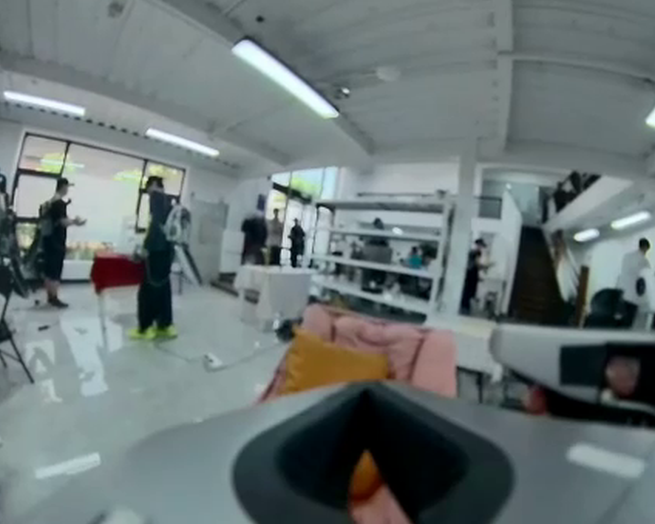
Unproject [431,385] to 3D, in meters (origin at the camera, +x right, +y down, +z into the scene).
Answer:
(0.341, 0.419, 0.674)

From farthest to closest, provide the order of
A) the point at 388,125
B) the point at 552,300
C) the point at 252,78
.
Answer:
the point at 552,300, the point at 388,125, the point at 252,78

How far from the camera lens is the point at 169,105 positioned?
2572 millimetres

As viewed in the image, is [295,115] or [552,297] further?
[552,297]

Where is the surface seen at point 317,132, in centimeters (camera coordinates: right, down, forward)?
(-18.5, -190.9, 322.0)

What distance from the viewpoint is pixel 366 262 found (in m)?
2.792

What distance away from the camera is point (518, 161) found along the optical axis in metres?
2.192

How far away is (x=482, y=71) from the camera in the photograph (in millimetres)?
1405

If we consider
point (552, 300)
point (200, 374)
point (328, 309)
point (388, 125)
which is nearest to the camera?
point (328, 309)

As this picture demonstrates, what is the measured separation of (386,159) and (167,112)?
312.9 centimetres

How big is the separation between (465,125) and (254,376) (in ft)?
11.360

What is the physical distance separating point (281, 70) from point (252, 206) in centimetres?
438.7

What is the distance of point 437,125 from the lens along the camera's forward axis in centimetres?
245.1

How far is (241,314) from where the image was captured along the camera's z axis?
3.097 m

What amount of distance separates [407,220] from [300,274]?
17.117 feet

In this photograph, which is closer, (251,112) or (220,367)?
(220,367)

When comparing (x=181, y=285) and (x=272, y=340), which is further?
(x=181, y=285)

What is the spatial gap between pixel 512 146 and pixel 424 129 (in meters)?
1.154

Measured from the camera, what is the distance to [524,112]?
1652mm

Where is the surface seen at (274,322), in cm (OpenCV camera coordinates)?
(-68.7, 76.2, 292.3)

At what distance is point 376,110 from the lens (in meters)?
2.459

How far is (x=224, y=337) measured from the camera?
97.73 inches

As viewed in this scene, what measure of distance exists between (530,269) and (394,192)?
181.98 inches
